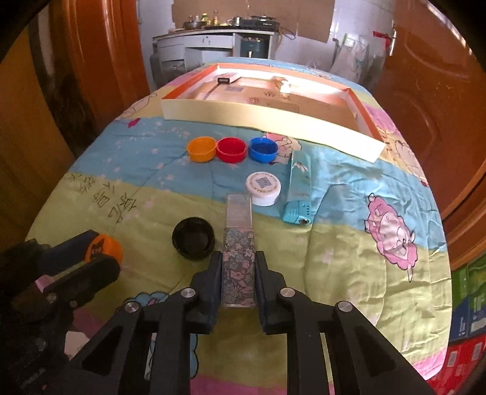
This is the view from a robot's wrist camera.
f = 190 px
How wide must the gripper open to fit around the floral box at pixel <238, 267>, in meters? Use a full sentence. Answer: The physical width of the floral box at pixel <238, 267> comes out to 0.020 meters.
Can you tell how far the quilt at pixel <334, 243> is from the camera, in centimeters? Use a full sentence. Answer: From where the picture was taken, the quilt at pixel <334, 243> is about 13.4 centimeters away.
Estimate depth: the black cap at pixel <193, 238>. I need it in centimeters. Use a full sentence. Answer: The black cap at pixel <193, 238> is at a depth of 12.9 centimeters.
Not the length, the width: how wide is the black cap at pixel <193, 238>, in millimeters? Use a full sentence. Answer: The width of the black cap at pixel <193, 238> is 30 millimeters.
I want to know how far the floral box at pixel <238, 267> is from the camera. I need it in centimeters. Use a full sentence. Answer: The estimated depth of the floral box at pixel <238, 267> from the camera is 10.7 centimeters.
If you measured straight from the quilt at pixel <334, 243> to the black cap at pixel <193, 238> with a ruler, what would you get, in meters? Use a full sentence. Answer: The segment joining the quilt at pixel <334, 243> and the black cap at pixel <193, 238> has a length of 0.108 meters.
